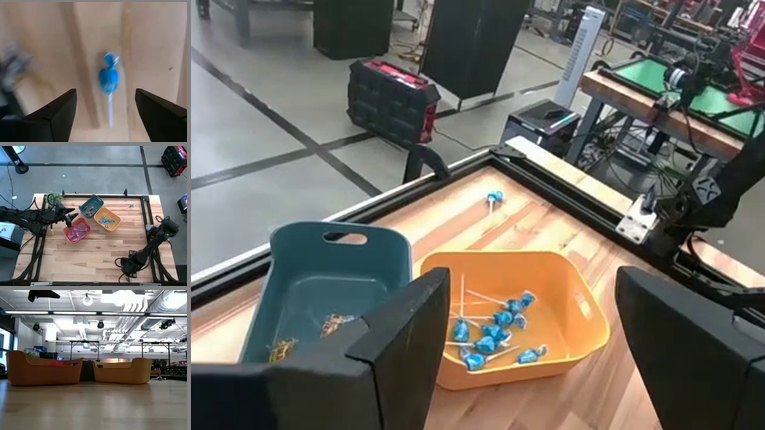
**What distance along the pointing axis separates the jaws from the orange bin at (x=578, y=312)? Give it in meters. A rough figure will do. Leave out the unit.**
0.31

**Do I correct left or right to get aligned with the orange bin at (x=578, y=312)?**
right

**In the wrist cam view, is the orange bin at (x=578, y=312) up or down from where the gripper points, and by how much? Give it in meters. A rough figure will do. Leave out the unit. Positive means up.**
-0.22

